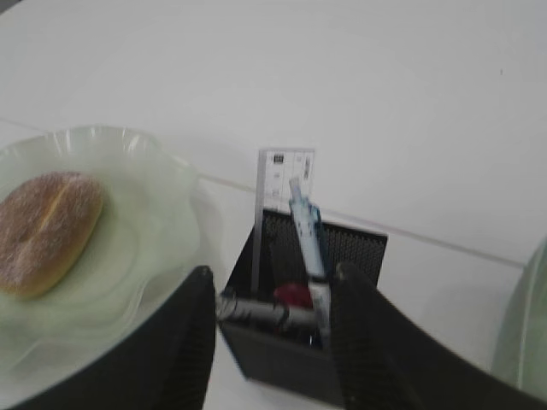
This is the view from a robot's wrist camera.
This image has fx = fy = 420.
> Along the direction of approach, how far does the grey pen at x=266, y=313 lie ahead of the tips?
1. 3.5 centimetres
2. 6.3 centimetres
2
